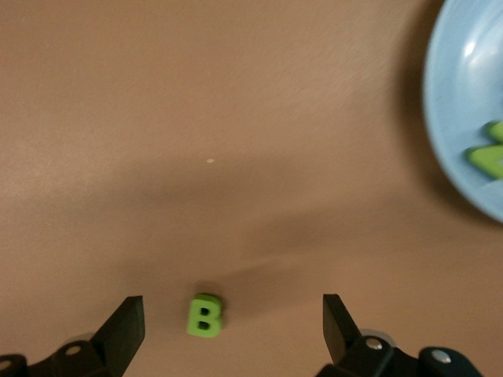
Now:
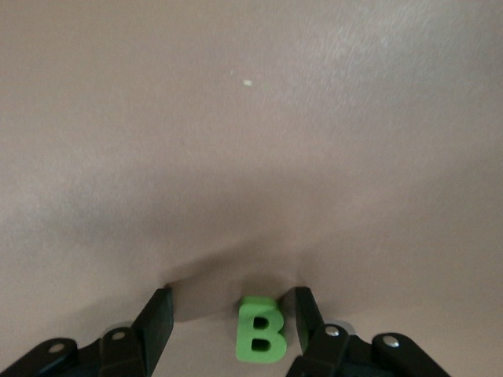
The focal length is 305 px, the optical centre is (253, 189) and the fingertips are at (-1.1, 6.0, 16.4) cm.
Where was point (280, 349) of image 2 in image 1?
[216, 330]
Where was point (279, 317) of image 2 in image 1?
[217, 309]
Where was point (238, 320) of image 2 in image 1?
[190, 308]
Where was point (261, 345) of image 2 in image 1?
[204, 325]
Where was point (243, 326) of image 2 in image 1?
[193, 313]
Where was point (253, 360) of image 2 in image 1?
[198, 334]
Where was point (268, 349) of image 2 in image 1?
[208, 329]
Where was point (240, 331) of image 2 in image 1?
[191, 315]
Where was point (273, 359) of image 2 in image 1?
[210, 335]
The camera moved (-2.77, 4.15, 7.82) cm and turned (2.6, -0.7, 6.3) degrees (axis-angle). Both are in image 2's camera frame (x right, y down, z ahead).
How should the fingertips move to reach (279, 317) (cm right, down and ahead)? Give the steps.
Match in image 1: (217, 309)
Lens distortion: small
Corrected for the turn = (217, 309) rotated by (-2.6, 0.7, -6.3) degrees = (234, 328)
Shift in x = 234 − 279 = -45 px
Pixels from centre = 234 − 253 = -19 px
Depth = (focal length × move right − pixels from centre × move ahead) ÷ shift = (305 × (-2.77) − (-19) × 7.82) ÷ (-45) = (-844.85 − (-148.58)) ÷ (-45) = -696.27 ÷ (-45) = 15.5 cm
Right of the camera = (x − centre x) × depth ÷ focal length = (279 − 253) × 15.5 ÷ 305 = 1.3 cm
Down from the camera = (y − centre y) × depth ÷ focal length = (317 − 189) × 15.5 ÷ 305 = 6.5 cm
From the fingertips = (right, down, depth) − fingertips = (1.3, 6.5, 15.5) − (-1.1, 6.0, 16.4) = (2.4, 0.5, -0.9) cm
Is that point where the fingertips would close? maybe
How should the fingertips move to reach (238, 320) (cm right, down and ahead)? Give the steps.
Match in image 1: (190, 308)
Lens distortion: small
Corrected for the turn = (190, 308) rotated by (-2.6, 0.7, -6.3) degrees = (207, 330)
Shift in x = 207 − 238 = -31 px
Pixels from centre = 207 − 253 = -46 px
Depth = (focal length × move right − pixels from centre × move ahead) ÷ shift = (305 × (-2.77) − (-46) × 7.82) ÷ (-31) = (-844.85 − (-359.72)) ÷ (-31) = -485.13 ÷ (-31) = 15.6 cm
Right of the camera = (x − centre x) × depth ÷ focal length = (238 − 253) × 15.6 ÷ 305 = -0.8 cm
Down from the camera = (y − centre y) × depth ÷ focal length = (320 − 189) × 15.6 ÷ 305 = 6.7 cm
From the fingertips = (right, down, depth) − fingertips = (-0.8, 6.7, 15.6) − (-1.1, 6.0, 16.4) = (0.3, 0.7, -0.8) cm
Is that point where the fingertips would close? yes
